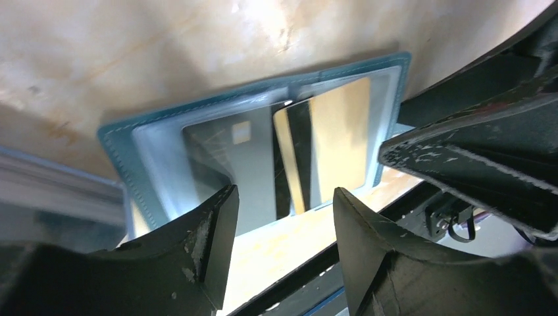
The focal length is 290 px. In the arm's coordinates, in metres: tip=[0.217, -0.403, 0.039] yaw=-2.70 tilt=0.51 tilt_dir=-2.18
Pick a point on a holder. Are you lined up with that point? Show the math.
Holder: pixel (131, 141)
Going straight down, the gripper lands at: (269, 174)
Offset right in the picture ≈ -0.062 m
Offset up in the picture ≈ 0.037 m
Picture right, in the arm's axes = (cos(yaw), sin(yaw)) = (cos(-2.70), sin(-2.70)) = (-0.904, -0.427)
Picture up, in the arm's axes = (-sin(yaw), cos(yaw)) = (0.427, -0.904)
Move = offset right × picture right + offset up × picture up = -0.062 × (-0.904, -0.427) + 0.037 × (0.427, -0.904) = (0.072, -0.007) m
Target = tip + move = (0.217, -0.403) + (0.072, -0.007) = (0.289, -0.410) m
Length of the move = √(0.072² + (-0.007)²) = 0.072 m
Lined up (within 0.02 m)? 0.072 ≥ 0.02, so no
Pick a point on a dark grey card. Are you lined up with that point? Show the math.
Dark grey card: pixel (243, 164)
Going straight down, the gripper lands at: (269, 174)
Offset right in the picture ≈ -0.015 m
Offset up in the picture ≈ 0.010 m
Picture right, in the arm's axes = (cos(yaw), sin(yaw)) = (cos(-2.70), sin(-2.70)) = (-0.904, -0.427)
Picture up, in the arm's axes = (-sin(yaw), cos(yaw)) = (0.427, -0.904)
Move = offset right × picture right + offset up × picture up = -0.015 × (-0.904, -0.427) + 0.010 × (0.427, -0.904) = (0.018, -0.003) m
Target = tip + move = (0.217, -0.403) + (0.018, -0.003) = (0.235, -0.406) m
Length of the move = √(0.018² + (-0.003)²) = 0.018 m
Lined up (within 0.02 m)? 0.018 < 0.02, so yes
